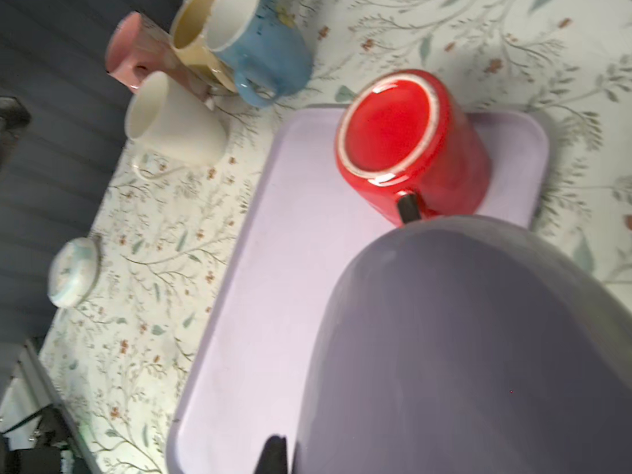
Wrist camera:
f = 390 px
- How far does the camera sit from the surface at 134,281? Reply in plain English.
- By my estimate, the surface at 134,281 is 543 millimetres from the camera.
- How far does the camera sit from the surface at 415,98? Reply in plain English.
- By my estimate, the surface at 415,98 is 241 millimetres from the camera.
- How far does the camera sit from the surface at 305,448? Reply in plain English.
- By my estimate, the surface at 305,448 is 74 millimetres from the camera.
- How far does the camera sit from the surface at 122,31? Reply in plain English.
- By my estimate, the surface at 122,31 is 519 millimetres from the camera.
